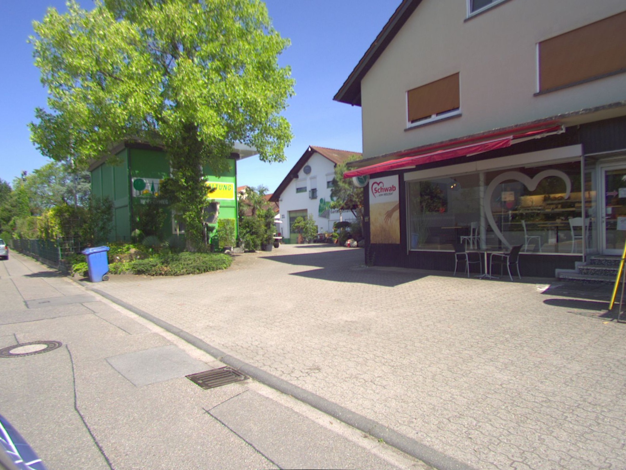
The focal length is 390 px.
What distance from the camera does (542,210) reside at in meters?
14.2

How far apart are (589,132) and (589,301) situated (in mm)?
4405

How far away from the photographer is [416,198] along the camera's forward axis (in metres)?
13.0

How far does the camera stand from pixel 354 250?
842 inches

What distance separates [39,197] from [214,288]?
7039cm

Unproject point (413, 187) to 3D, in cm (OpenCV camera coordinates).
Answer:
(335, -154, 1301)

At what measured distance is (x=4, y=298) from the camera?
8.53 meters

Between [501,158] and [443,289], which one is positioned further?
[501,158]

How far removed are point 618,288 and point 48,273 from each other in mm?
16658

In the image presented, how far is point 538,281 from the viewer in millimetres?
8171

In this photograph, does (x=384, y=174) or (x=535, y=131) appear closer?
(x=535, y=131)

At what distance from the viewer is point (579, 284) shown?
7657 mm

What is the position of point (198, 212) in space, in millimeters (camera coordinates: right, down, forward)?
(-4352, -823, 14866)

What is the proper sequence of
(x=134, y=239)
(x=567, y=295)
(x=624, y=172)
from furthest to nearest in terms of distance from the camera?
(x=134, y=239) > (x=624, y=172) > (x=567, y=295)

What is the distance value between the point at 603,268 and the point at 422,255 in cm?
486

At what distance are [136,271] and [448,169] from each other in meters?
10.8

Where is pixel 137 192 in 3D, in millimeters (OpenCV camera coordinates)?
(-8802, -2097, 19564)

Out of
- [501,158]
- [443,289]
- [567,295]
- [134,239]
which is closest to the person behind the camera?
[567,295]

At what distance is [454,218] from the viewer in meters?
14.3

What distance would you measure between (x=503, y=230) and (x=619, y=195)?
10.3 feet

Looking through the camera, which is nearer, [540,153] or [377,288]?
[377,288]

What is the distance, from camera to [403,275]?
1018 centimetres

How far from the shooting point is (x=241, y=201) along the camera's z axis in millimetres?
25104
